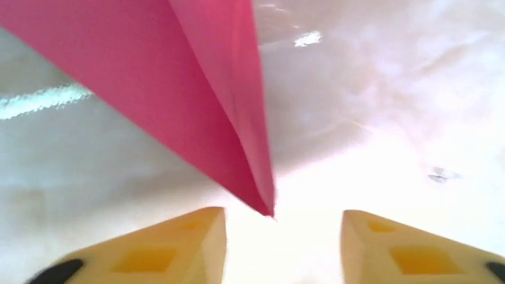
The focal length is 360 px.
Operator: wrist view, how much up or down to line the jaws with the paper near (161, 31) (cm)? Round it.
Robot: 4 centimetres up relative to the gripper axis.
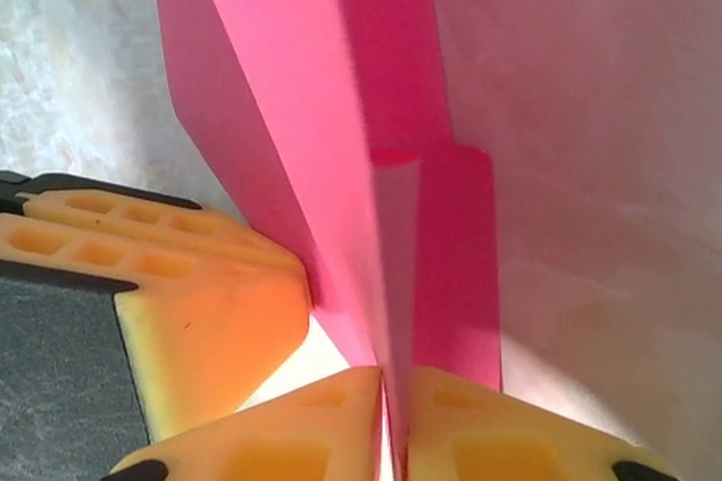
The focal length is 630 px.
Operator: wrist view, how much up or down to line the jaws with the paper near (311, 42) (cm)? Round it.
Robot: 5 centimetres up relative to the gripper axis.
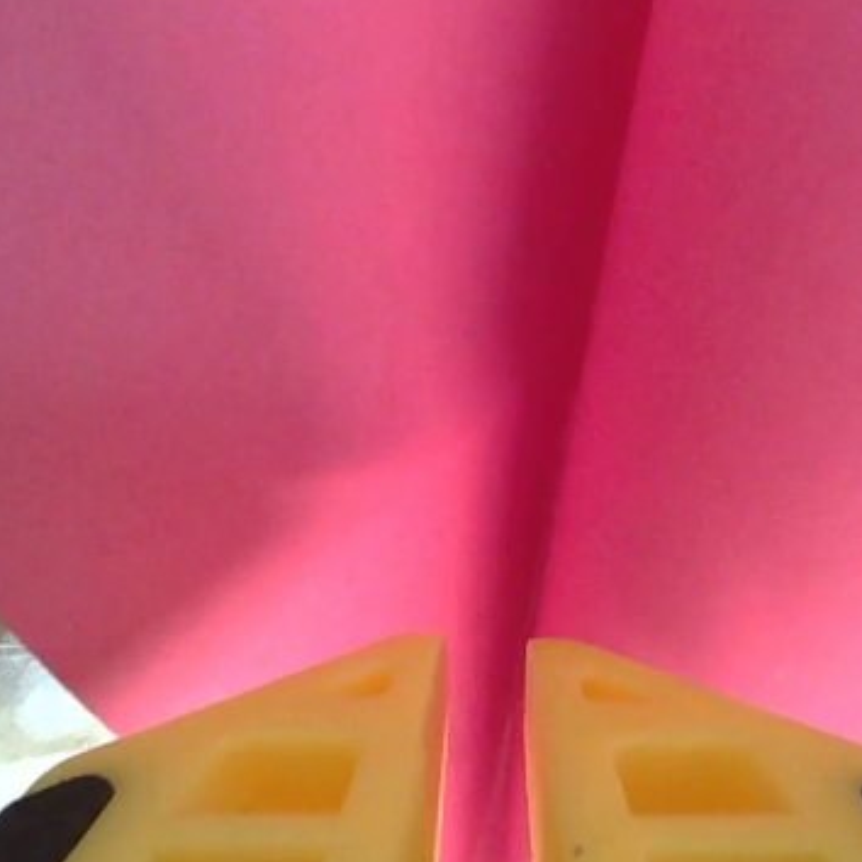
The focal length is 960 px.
Operator: wrist view, how much up or down to line the jaws with the paper near (205, 178) (cm)? Round it.
Robot: 5 centimetres up relative to the gripper axis.
